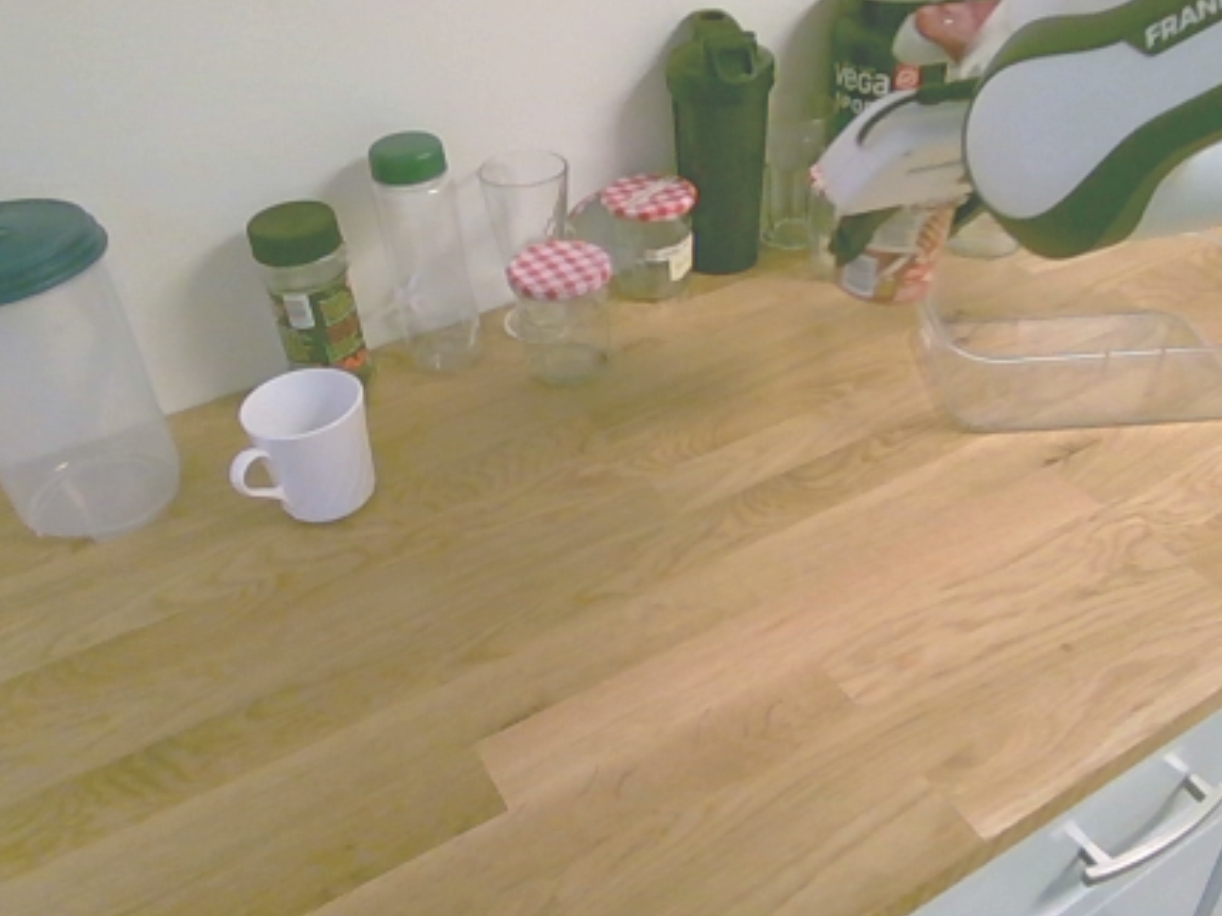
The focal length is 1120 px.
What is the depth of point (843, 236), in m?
0.73
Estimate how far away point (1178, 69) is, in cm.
40.2
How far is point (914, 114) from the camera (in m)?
0.59
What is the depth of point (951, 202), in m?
0.74
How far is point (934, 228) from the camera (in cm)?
76.2
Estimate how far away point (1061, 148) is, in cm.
44.1
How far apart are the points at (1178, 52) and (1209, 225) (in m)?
0.11
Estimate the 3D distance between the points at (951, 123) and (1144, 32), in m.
0.19
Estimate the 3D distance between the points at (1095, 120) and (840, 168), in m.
0.20
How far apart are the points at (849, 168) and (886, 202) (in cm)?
4.2
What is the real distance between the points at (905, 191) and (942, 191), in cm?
3.3
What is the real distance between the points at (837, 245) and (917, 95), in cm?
17.7
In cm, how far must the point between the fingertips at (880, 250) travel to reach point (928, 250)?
3.4
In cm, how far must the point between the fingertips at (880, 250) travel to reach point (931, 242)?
3.5
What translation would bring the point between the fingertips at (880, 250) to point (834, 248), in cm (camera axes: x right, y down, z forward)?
-3.5, 0.2, -2.2
